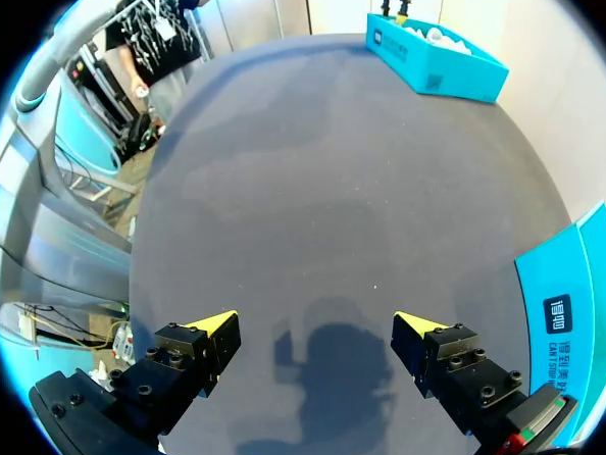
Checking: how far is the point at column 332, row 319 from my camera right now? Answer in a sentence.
The range from the camera to the point at column 332, row 319 is 230 mm.
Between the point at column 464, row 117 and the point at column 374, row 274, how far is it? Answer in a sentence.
The actual distance between the point at column 374, row 274 and the point at column 464, row 117 is close to 428 mm.
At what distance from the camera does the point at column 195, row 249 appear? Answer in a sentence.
The camera sees the point at column 195, row 249 at a depth of 291 mm.
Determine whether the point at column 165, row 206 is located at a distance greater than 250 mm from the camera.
Yes.
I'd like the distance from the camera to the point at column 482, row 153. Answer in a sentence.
The camera depth at the point at column 482, row 153 is 294 mm.
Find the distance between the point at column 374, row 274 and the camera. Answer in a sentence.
From the lens, the point at column 374, row 274 is about 243 mm away.
